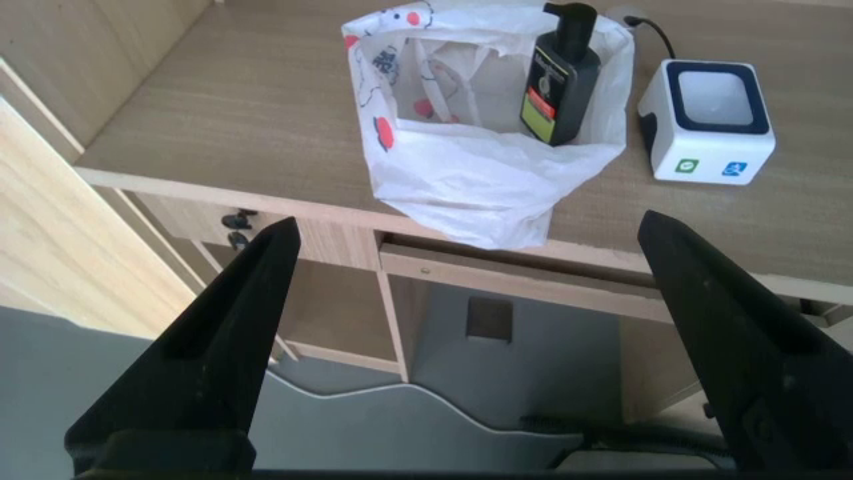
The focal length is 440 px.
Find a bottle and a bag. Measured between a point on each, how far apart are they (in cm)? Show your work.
Bottle: pixel (567, 64), depth ≈ 38.5 cm
Bag: pixel (467, 174), depth ≈ 35.0 cm
Difference in the image plane ≈ 13.8 cm
Depth difference = 38.5 - 35.0 = 3.5 cm
Straight-line distance = √(difference in the image plane² + depth difference²) = √(13.8² + 3.5²) = 14.2 cm
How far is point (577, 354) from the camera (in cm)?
107.4
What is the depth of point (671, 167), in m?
0.423
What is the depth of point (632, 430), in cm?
93.5
